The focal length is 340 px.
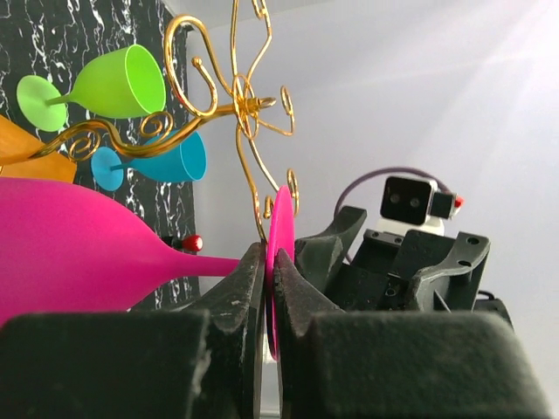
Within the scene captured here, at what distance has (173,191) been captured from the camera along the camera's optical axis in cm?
77.5

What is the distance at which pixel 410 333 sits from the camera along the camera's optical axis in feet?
0.106

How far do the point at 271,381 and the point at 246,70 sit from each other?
807 millimetres

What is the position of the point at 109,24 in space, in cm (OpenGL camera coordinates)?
(-29.8, 34.2, -61.6)

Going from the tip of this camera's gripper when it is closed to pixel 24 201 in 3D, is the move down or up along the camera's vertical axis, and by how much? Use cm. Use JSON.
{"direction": "up", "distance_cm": 2.3}

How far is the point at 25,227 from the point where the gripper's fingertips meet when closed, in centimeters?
9.9

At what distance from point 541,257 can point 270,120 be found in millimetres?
668

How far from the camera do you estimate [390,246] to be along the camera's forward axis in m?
0.288

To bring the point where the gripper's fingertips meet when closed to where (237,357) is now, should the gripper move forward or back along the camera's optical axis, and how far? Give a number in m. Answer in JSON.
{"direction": "back", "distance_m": 0.101}

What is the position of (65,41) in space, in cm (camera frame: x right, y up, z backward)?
(-31.6, 25.8, -51.2)

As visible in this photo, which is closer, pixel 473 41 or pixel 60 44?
pixel 60 44

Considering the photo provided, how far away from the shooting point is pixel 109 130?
1.075 ft

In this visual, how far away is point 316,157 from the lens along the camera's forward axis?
32.72 inches

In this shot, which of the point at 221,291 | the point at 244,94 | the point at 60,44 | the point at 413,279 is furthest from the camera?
the point at 60,44

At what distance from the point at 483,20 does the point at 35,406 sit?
98.4cm

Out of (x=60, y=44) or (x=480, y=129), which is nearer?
(x=60, y=44)

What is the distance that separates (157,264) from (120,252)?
0.054 feet

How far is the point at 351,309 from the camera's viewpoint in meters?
0.251

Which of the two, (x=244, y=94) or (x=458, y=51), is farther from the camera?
(x=458, y=51)

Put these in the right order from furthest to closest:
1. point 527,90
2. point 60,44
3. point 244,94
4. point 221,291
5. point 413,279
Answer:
1. point 527,90
2. point 60,44
3. point 244,94
4. point 413,279
5. point 221,291

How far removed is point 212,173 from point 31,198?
772 millimetres

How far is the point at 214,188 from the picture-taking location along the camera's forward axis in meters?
0.903

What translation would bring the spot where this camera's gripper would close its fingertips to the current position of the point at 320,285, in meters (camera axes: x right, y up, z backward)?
(0.035, -0.033, -0.092)

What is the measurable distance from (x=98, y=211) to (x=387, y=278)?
0.664ft

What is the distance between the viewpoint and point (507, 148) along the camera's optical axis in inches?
28.03

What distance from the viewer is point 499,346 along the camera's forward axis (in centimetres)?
3.2

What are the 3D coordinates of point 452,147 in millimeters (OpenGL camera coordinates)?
(391, 142, -744)
